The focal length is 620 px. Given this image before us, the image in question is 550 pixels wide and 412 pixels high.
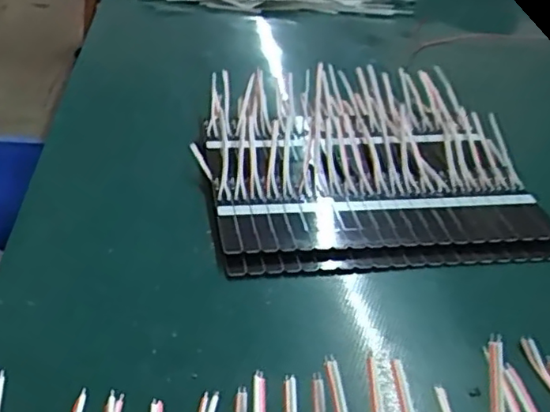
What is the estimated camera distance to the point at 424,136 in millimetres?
406

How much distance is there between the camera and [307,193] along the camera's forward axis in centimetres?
35.1

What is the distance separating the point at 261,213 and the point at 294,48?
433 mm

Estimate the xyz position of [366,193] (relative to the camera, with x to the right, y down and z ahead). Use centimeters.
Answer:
(5.1, -0.7, 34.7)

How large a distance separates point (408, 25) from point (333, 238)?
40.1 centimetres

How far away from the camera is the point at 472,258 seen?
31.9 centimetres

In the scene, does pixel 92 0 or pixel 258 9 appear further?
pixel 92 0

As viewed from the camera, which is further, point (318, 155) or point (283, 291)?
point (318, 155)

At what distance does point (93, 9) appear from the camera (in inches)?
90.21

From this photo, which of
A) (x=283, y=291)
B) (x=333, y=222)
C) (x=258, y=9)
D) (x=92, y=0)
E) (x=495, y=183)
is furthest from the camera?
(x=92, y=0)

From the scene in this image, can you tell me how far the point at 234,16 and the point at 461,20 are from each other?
25.3 cm

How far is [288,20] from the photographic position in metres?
0.667

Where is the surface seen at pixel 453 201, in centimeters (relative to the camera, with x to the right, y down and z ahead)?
(9.9, -0.2, 34.9)

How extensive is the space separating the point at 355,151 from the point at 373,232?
81mm

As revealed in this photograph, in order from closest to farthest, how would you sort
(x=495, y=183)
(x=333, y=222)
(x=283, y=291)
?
(x=283, y=291)
(x=333, y=222)
(x=495, y=183)

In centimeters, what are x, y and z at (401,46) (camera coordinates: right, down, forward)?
(13.0, -16.5, 64.7)

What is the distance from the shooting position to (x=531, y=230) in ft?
1.084

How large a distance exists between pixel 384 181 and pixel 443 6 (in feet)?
1.325

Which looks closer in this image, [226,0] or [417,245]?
[417,245]

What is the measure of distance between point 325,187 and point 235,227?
0.212 feet

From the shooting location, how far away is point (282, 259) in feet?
1.012

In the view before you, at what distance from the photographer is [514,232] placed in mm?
329

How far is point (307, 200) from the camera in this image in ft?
1.132
